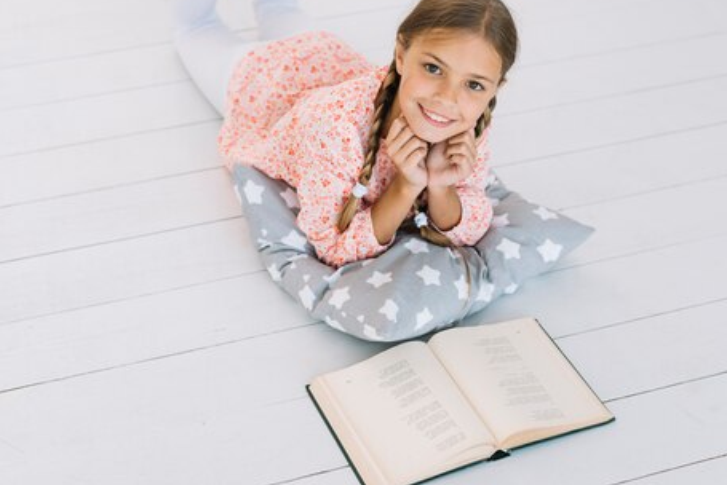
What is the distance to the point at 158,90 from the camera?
2.08 metres

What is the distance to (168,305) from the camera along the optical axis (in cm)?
167

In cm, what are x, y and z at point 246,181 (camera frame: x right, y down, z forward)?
(-18, -10, 177)

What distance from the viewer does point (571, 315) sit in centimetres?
169

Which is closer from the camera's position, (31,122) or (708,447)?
(708,447)

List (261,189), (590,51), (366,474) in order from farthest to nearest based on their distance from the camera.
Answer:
(590,51) > (261,189) > (366,474)

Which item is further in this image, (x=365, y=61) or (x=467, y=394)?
(x=365, y=61)

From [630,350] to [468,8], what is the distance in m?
0.56

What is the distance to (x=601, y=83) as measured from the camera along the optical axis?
7.05 feet

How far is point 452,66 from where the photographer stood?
1.44 metres

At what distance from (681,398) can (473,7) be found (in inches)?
24.0

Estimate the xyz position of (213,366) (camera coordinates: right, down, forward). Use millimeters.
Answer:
(-208, 172, 1581)

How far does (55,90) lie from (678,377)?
1.20m

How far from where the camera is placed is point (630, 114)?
6.81ft

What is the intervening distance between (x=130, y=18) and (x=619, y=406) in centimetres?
127

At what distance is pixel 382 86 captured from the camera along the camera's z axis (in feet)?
5.14

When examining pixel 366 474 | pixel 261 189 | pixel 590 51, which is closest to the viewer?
pixel 366 474

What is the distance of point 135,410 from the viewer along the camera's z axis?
4.97ft

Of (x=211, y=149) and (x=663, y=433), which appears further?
(x=211, y=149)

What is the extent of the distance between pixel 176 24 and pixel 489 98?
0.81 meters

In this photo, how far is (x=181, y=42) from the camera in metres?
2.08

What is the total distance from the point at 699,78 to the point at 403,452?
3.63 feet

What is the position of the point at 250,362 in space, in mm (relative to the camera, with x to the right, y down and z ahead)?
(-158, 168, 1590)
